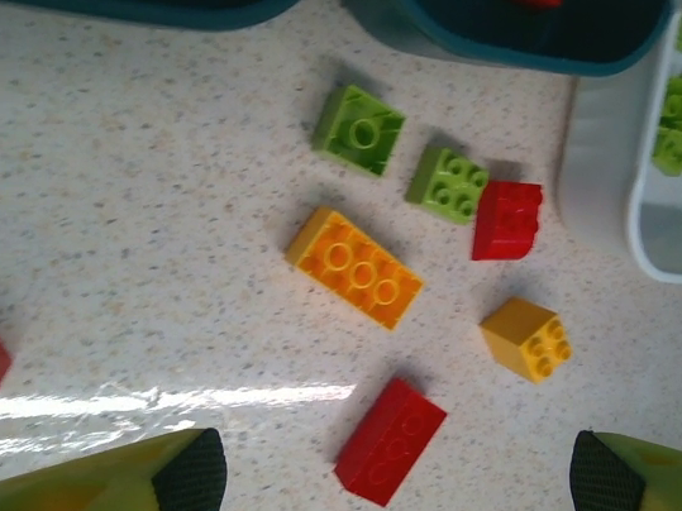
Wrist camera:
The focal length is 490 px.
From the hand's current position, the orange plate @ (354, 266) is to the left.
The distance separating the yellow cube @ (528, 340) from the fingertips is 8 inches.
The fingertips would draw level with the orange plate @ (354, 266) after a forward move of 6 inches.
